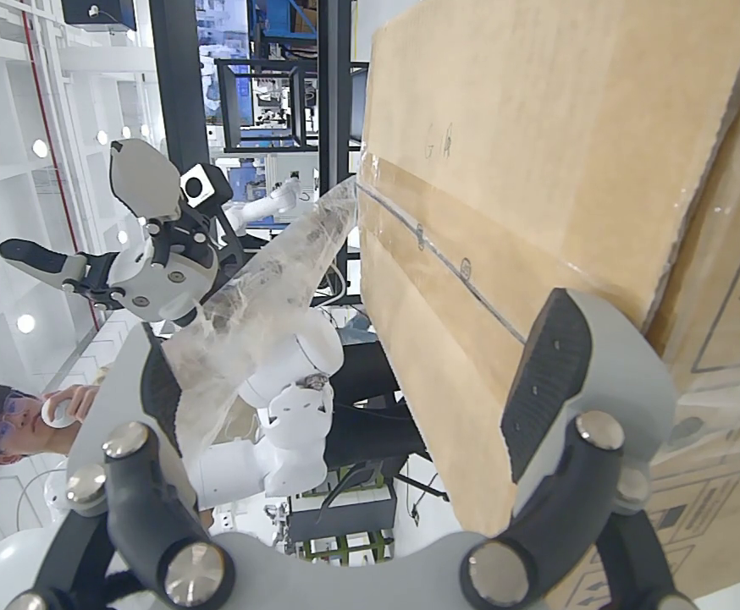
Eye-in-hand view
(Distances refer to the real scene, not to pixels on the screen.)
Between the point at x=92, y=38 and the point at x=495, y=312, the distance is 564.5 centimeters.
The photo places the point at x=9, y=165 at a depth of 390.8 centimeters.
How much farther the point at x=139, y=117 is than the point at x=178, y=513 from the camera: 482.0 centimeters.
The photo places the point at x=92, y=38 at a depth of 400.4 centimeters.
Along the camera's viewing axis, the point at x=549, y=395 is 8.8 centimeters out.
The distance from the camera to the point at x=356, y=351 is 112.8 centimeters.
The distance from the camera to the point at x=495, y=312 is 15.7 centimeters.
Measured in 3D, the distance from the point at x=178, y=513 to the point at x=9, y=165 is 548.8 centimeters.
